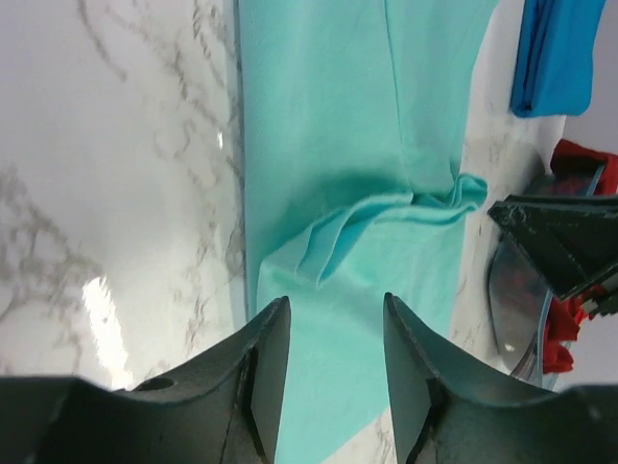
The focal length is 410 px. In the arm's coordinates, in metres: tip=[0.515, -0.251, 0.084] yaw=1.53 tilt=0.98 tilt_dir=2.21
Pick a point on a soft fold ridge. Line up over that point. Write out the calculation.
Soft fold ridge: at (401, 207)
Going straight down, the gripper lands at: (225, 262)
Gap right in the picture ~ 0.090 m
Gap up in the picture ~ 0.016 m
Picture right, in the arm's axes = (cos(yaw), sin(yaw)) = (cos(1.53), sin(1.53)) = (0.041, 0.999)
Picture up, in the arm's axes = (-sin(yaw), cos(yaw)) = (-0.999, 0.041)
Move = gap right * picture right + gap up * picture up = 0.090 * (0.041, 0.999) + 0.016 * (-0.999, 0.041) = (-0.012, 0.091) m
New position = tip + move = (0.515, -0.251) + (-0.012, 0.091) = (0.503, -0.160) m
Distance to move = sqrt((-0.012)**2 + 0.091**2) = 0.092 m
Lined up to begin with (within 0.02 m)? 0.092 >= 0.02, so no
